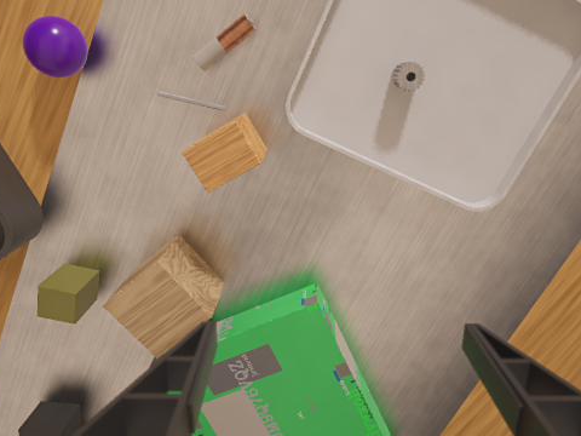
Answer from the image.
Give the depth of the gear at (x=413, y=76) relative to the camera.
35.0 centimeters
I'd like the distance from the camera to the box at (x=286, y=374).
41.4 centimeters
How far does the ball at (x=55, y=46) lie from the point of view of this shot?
33.2 centimeters
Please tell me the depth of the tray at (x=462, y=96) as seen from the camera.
36.7 centimeters
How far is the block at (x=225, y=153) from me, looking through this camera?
33.7 centimeters
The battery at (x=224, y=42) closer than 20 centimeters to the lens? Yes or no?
No
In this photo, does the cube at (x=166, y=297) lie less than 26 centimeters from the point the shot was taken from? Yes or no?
No
